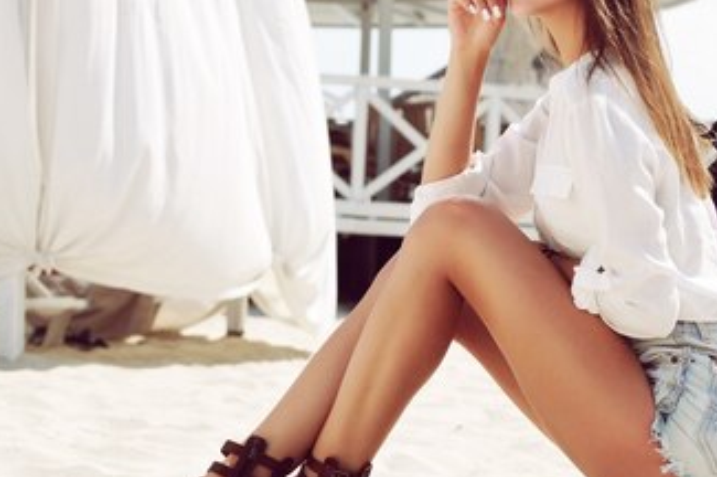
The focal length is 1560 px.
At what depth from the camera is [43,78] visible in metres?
6.22

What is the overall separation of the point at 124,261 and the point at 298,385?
3690mm

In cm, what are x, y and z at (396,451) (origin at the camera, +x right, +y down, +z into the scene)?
(11, 60, 439)

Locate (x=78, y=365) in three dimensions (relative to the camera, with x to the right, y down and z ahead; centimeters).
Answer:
(-114, 51, 636)

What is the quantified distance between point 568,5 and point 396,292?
0.59 m

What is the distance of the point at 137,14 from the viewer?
6419 millimetres

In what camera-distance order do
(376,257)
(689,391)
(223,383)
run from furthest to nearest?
(376,257) → (223,383) → (689,391)

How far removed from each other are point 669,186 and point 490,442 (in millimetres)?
2416

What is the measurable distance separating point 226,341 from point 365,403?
545 centimetres

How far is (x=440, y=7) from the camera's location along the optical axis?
50.0ft

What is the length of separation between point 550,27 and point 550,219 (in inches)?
14.3

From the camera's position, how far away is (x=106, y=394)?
5.51 metres

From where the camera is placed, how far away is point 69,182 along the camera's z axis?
6.16m

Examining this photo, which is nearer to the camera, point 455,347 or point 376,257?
point 455,347

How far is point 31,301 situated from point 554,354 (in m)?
4.60

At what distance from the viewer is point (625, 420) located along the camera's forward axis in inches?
99.6

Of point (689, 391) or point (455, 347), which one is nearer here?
point (689, 391)

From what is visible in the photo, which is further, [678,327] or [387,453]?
[387,453]

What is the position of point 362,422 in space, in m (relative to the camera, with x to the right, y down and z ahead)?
(0.01, 0.32, 2.70)

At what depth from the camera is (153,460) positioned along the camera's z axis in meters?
4.16

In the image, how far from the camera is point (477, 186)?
2.99m

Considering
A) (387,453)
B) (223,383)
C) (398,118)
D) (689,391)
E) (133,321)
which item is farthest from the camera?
(398,118)

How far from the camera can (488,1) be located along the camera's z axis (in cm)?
286
